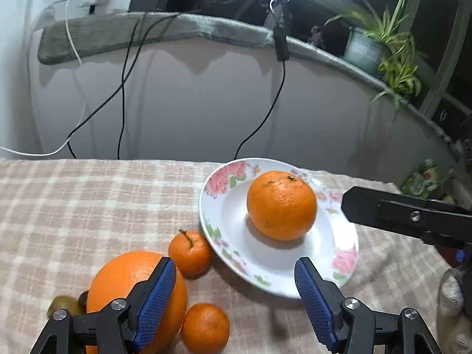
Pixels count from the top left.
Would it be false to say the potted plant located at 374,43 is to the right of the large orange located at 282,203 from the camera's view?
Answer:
no
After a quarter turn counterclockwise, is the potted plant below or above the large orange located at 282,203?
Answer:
above
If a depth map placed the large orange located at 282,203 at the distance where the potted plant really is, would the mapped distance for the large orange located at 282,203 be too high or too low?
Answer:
too high
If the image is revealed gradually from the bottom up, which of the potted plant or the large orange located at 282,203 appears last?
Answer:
the potted plant
